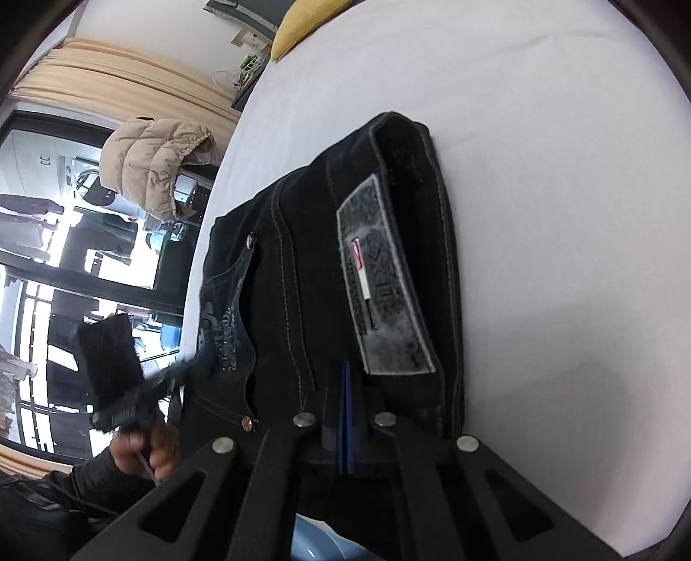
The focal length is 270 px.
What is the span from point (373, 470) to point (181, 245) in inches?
65.75

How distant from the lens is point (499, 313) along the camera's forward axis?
0.102 m

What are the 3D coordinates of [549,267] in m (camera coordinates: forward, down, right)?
(0.088, -0.014, 0.087)

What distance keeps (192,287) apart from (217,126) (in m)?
1.431

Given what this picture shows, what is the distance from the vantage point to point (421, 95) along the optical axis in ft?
0.533

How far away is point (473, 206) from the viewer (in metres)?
0.119

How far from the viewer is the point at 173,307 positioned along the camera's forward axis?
1153 millimetres

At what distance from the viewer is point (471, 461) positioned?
0.198 feet

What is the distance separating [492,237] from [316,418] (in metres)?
0.110

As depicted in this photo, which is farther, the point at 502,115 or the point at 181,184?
the point at 181,184

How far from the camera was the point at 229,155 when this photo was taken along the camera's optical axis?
538 millimetres

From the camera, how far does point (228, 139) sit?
1305mm

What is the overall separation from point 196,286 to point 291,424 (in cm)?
44.3

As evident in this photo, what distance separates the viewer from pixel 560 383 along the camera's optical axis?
7.6cm

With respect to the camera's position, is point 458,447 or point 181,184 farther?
point 181,184

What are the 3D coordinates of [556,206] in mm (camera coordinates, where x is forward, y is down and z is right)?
(88, -44, 97)

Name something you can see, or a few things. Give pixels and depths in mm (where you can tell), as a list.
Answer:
- beige puffer jacket (159, 168): 919 mm
- white bed sheet (539, 129): 95 mm
- yellow pillow (302, 21)

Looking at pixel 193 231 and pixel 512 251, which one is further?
pixel 193 231
